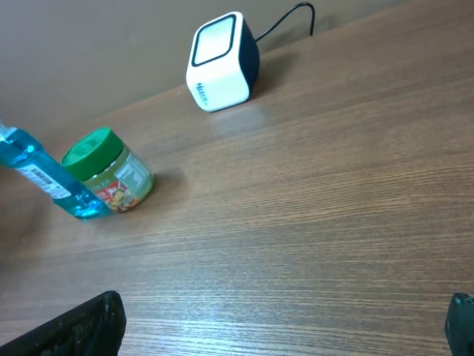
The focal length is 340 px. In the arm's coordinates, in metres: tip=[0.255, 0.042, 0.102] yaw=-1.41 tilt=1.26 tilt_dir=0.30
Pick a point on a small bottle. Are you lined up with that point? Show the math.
Small bottle: at (12, 146)
Spot straight below the gripper: below the image
Gap right in the image ≈ -0.329 m
Gap up in the image ≈ 0.246 m
Image right, in the arm's axes = (cos(yaw), sin(yaw)) = (cos(-1.41), sin(-1.41)) = (0.160, -0.987)
Image up, in the arm's axes = (-sin(yaw), cos(yaw)) = (0.987, 0.160)
Move = gap right × image right + gap up × image up = -0.329 × (0.160, -0.987) + 0.246 × (0.987, 0.160) = (0.190, 0.364) m
Goal = tip + move = (0.255, 0.042) + (0.190, 0.364) = (0.445, 0.406) m
Distance to move = √(0.190² + 0.364²) = 0.411 m
Lined up (within 0.02 m)? 0.411 ≥ 0.02, so no
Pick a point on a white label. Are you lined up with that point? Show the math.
White label: at (31, 171)
Spot straight below the gripper: below the image
Gap right in the image ≈ -0.338 m
Gap up in the image ≈ 0.242 m
Image right, in the arm's axes = (cos(yaw), sin(yaw)) = (cos(-1.41), sin(-1.41)) = (0.160, -0.987)
Image up, in the arm's axes = (-sin(yaw), cos(yaw)) = (0.987, 0.160)
Move = gap right × image right + gap up × image up = -0.338 × (0.160, -0.987) + 0.242 × (0.987, 0.160) = (0.185, 0.372) m
Goal = tip + move = (0.255, 0.042) + (0.185, 0.372) = (0.440, 0.414) m
Distance to move = √(0.185² + 0.372²) = 0.415 m
Lined up (within 0.02 m)? 0.415 ≥ 0.02, so no
